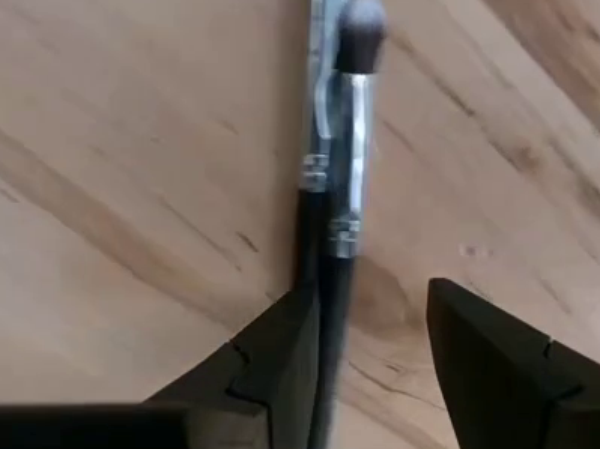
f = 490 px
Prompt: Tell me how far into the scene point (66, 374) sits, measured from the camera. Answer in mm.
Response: About 131 mm

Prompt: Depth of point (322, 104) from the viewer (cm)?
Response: About 10.1 cm

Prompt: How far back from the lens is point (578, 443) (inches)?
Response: About 2.0 in

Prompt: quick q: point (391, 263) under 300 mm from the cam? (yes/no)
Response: Yes

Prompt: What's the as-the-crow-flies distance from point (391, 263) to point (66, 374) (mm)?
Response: About 89 mm

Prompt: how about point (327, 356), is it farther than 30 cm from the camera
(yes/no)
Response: No

